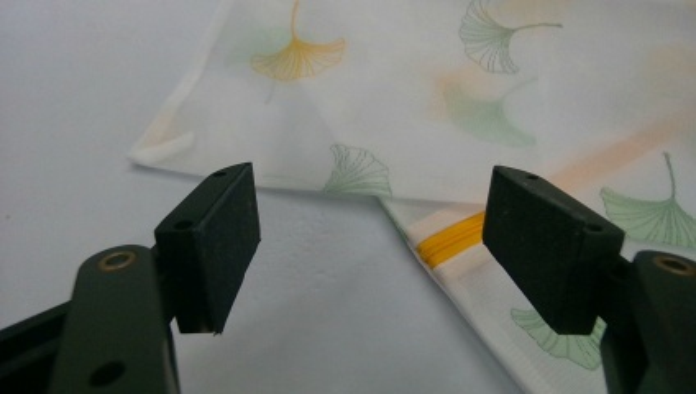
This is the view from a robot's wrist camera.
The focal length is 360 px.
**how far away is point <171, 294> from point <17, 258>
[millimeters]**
Around 137mm.

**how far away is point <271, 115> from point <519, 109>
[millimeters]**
Around 131mm.

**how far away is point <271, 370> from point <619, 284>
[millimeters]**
Around 114mm.

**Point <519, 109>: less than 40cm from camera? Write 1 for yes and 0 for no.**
1

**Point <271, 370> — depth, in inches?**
Roughly 5in.

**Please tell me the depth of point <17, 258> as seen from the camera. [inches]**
Approximately 6in.

